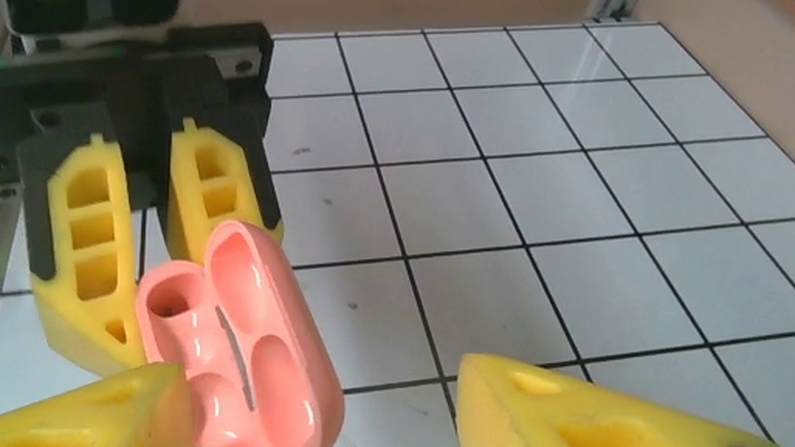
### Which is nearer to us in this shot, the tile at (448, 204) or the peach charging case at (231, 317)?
the peach charging case

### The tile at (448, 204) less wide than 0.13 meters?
Yep

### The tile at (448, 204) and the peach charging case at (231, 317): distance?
Roughly 39.2 centimeters.

